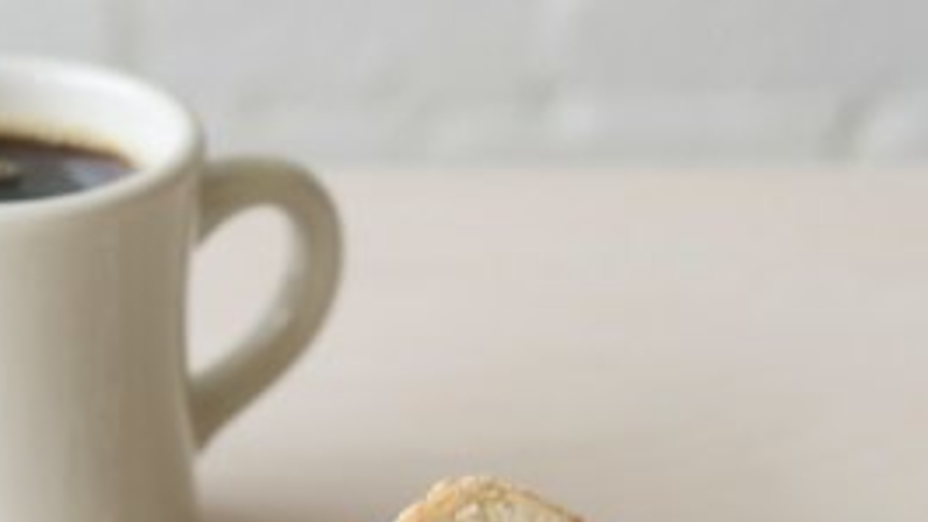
The distance from the spot at pixel (499, 194) to the white ceramic mug at (12, 362) is 0.261 m.
Seen from the camera, the mug handle lies at a depth of 0.768 m.
The distance between the lens and the white ceramic mug is 0.703 m.
The distance from the camera to the spot at pixel (898, 317) is 0.877 m.
From the lens, the spot at pixel (134, 450) is about 0.724 m away.
The vector from the mug handle at (292, 296) to the spot at pixel (576, 418) has a length of 0.088 m.
